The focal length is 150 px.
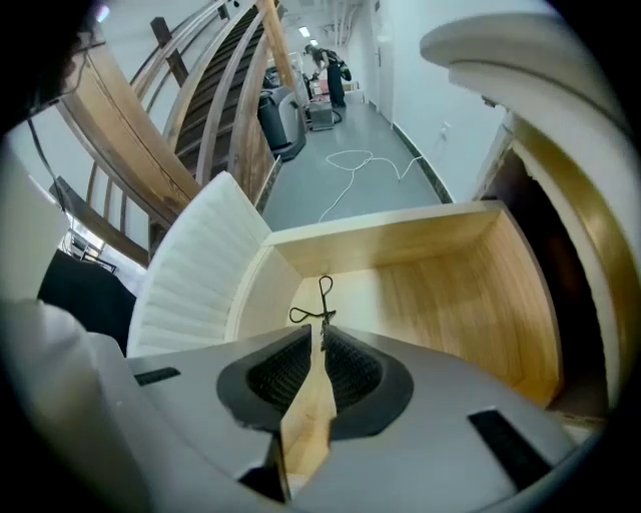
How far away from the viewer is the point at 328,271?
0.708 ft

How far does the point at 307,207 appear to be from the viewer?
3.531 feet

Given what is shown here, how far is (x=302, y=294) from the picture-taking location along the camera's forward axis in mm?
224

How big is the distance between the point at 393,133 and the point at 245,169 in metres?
1.827

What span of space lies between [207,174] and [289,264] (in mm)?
648

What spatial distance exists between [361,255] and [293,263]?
8.5 cm

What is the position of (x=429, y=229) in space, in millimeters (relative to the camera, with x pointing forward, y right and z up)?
(150, 124, 28)

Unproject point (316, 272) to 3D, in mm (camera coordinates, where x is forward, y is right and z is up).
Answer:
(217, -5, -26)

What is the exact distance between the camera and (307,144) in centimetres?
161.3

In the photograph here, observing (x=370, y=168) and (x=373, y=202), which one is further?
(x=370, y=168)

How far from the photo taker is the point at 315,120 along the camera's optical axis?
1.679 m

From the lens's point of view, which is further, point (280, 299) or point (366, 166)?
point (366, 166)

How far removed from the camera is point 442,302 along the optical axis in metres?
0.176

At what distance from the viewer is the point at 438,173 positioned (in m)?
0.885

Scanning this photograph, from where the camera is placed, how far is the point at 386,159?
1232 millimetres

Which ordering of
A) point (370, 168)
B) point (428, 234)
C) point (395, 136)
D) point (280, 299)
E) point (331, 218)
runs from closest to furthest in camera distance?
point (428, 234), point (280, 299), point (331, 218), point (370, 168), point (395, 136)

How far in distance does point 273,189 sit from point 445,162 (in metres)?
1.374
